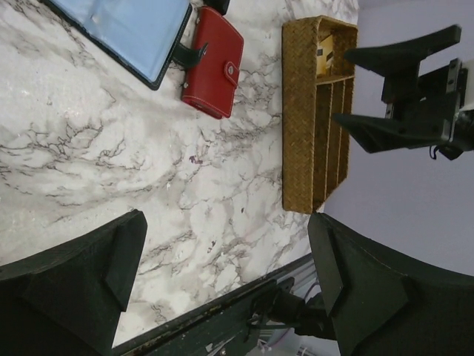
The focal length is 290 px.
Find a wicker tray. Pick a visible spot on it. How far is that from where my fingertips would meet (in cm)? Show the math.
Where the fingertips would meet: pixel (226, 218), depth ≈ 14.9 cm
Wicker tray: pixel (305, 144), depth ≈ 52.0 cm
Ahead = object depth - fingertip depth = 52.0 - 14.9 = 37.1 cm
Right of the fingertips ≈ 12.5 cm
Down from the fingertips ≈ -8.6 cm
Straight-line distance = √(ahead² + right² + down²) = √(37.1² + 12.5² + (-8.6)²) = 40.1 cm
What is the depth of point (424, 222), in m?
0.75
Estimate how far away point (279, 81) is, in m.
0.50
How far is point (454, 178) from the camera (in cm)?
71.5
